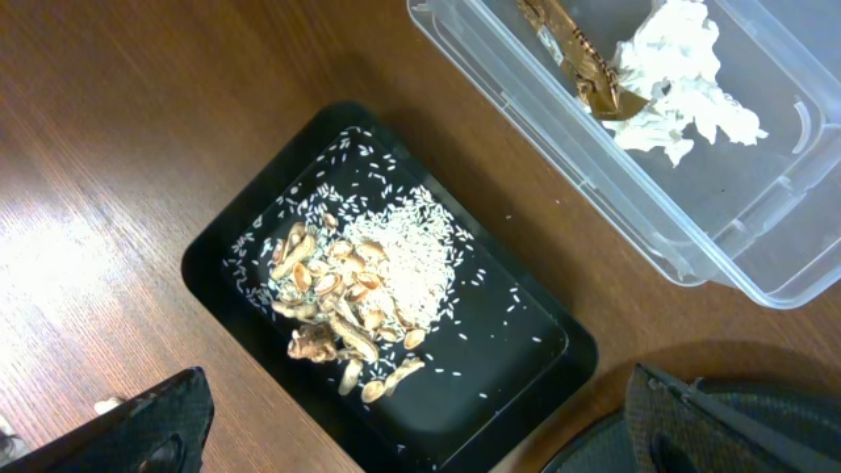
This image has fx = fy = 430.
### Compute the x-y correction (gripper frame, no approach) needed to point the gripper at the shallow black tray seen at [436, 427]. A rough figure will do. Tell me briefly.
It's 1cm to the right and 22cm down.

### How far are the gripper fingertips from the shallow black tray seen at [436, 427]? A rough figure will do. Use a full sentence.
Distance from the claw tips to the shallow black tray is estimated at 28cm.

